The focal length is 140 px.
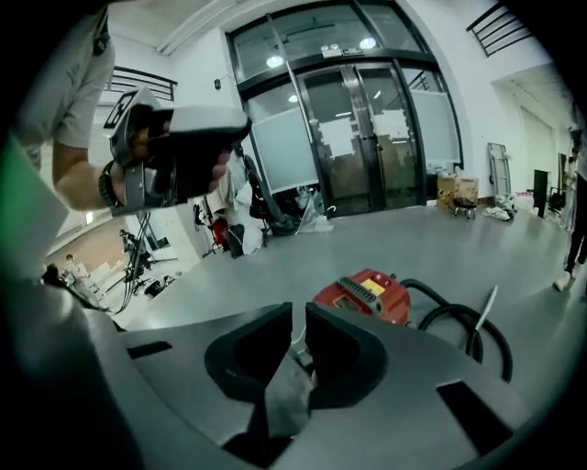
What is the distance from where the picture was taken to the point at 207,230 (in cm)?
258.0

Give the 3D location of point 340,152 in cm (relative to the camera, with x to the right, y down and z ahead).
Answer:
(66.3, -118.3, 181.0)

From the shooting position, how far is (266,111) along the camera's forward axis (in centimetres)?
174.6

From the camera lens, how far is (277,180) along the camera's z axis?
2191 millimetres

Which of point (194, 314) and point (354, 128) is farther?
point (354, 128)

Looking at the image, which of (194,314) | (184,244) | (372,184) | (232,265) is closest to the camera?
(194,314)

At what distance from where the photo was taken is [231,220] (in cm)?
189.1

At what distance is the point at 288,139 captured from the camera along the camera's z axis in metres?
1.87

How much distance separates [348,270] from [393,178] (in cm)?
174.7

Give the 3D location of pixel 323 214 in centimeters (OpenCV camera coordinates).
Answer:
(46.2, -31.9, 225.8)

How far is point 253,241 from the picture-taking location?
5.978 ft

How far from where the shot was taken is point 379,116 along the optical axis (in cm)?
145.6

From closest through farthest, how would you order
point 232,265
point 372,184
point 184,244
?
point 232,265, point 372,184, point 184,244

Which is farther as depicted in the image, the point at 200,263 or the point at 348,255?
the point at 200,263

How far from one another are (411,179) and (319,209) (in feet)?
5.21

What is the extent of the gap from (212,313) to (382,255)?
1481 mm

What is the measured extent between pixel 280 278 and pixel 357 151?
6.497 ft

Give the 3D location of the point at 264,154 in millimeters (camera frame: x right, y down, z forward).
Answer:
(-499, -1276, 2037)

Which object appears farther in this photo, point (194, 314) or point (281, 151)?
point (281, 151)

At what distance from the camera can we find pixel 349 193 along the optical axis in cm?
203.1

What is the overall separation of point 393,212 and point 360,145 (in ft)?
3.63

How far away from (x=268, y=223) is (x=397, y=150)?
2.25 meters

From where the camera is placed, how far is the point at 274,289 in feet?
3.41
